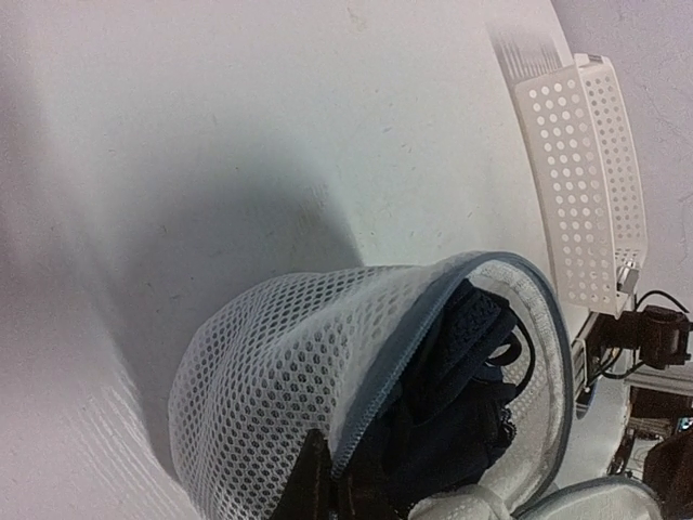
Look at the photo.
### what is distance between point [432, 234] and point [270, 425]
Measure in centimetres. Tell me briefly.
A straight line from point [432, 234] to point [270, 425] would be 20.2 cm long.

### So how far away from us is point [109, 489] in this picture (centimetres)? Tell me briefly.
The depth of point [109, 489] is 14.7 cm.

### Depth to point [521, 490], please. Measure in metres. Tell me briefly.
The range from the camera to point [521, 490] is 0.162 m.

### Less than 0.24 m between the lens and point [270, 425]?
yes

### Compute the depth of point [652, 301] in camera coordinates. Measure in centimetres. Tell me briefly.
Point [652, 301] appears at a camera distance of 55.6 cm.

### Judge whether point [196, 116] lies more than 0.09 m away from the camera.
yes

